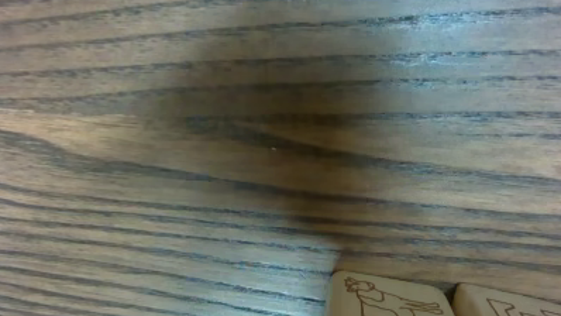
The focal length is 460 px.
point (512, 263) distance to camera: 0.12 metres.
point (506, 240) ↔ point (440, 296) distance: 0.02 metres.
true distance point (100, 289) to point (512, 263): 0.11 metres.
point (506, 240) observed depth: 0.11 metres.
